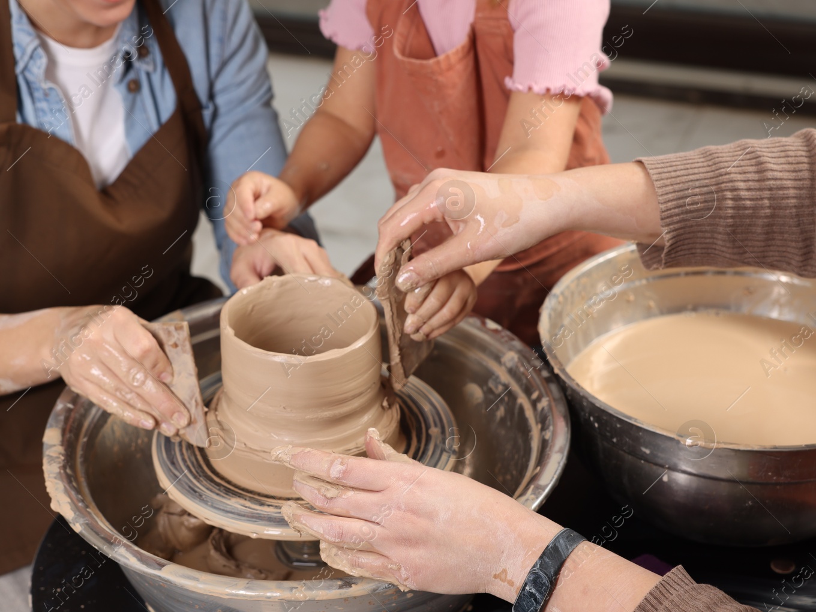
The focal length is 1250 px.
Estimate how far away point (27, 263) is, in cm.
112.6
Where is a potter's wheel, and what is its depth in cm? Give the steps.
Location: (265, 507)
Edge pixels: (167, 492), (455, 423)
Apparent size = sqrt((455 - 167)^2 + (492 - 423)^2) = 296 px
Real size: about 22.2 cm
Distance from the camera = focal length * real size / apparent size = 1250 * 22.2 / 296 = 93.8 cm
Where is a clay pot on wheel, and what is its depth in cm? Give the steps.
Location: (297, 377)
Edge pixels: (251, 489), (337, 279)
Apparent size = sqrt((337 - 251)^2 + (489 - 279)^2) = 227 px
Real size: about 16.7 cm
Distance from the camera = focal length * real size / apparent size = 1250 * 16.7 / 227 = 92.0 cm
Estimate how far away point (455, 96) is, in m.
1.128
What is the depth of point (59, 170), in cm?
110.4
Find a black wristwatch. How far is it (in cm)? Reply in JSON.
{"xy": [543, 578], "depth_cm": 78.3}
